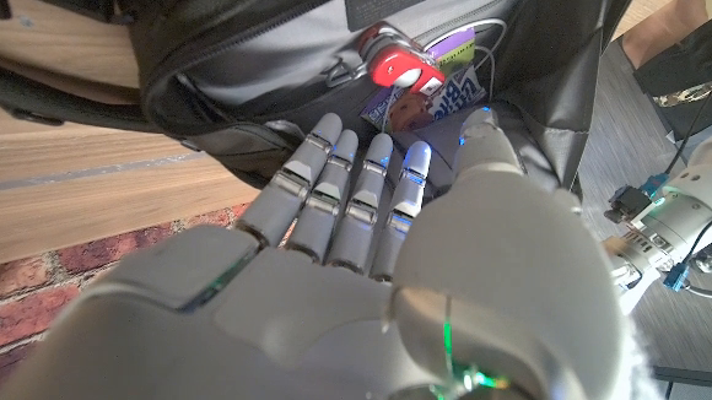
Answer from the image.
### What is the depth value of the point at [487, 49]?
Approx. 31.5 cm

### What is the depth value of the point at [124, 249]?
Approx. 55.3 cm

### What is the depth value of the point at [270, 93]?
Approx. 22.4 cm

### What is the depth value of the point at [635, 216]?
Approx. 29.8 cm

### What is the depth value of the point at [663, 319]?
Approx. 136.1 cm

